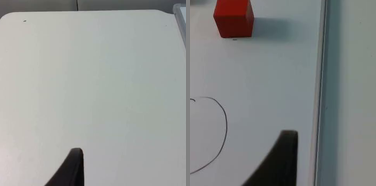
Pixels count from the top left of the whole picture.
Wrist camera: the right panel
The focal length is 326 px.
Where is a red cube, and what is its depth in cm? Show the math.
Pixel: (234, 15)
Endpoints: (213, 16), (253, 15)
Span in the image = √((253 − 213)² + (16 − 15)²) = 40 px
Physical span ≈ 6.7 cm
Depth = focal length × physical span ÷ span in the image = 326 × 6.7 ÷ 40 = 54.6 cm
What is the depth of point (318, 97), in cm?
45.9
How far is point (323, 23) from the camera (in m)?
0.555
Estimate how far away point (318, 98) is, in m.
0.458
